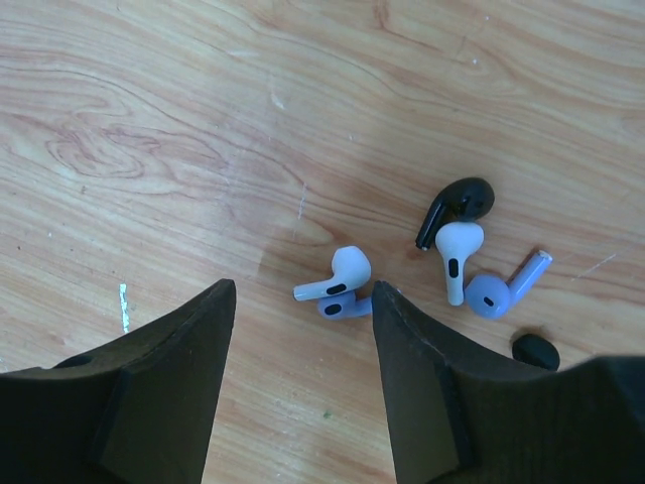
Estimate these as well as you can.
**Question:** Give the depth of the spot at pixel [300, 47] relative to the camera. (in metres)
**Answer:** 0.138 metres.

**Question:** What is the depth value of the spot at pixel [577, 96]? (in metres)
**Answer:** 0.127 metres.

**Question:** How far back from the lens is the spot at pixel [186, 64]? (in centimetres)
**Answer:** 14.7 centimetres.

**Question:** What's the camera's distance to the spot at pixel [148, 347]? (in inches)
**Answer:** 3.3 inches.

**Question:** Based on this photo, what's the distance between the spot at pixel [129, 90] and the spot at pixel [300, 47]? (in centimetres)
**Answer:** 7.1 centimetres.

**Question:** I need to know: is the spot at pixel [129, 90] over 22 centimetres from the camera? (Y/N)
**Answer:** N.

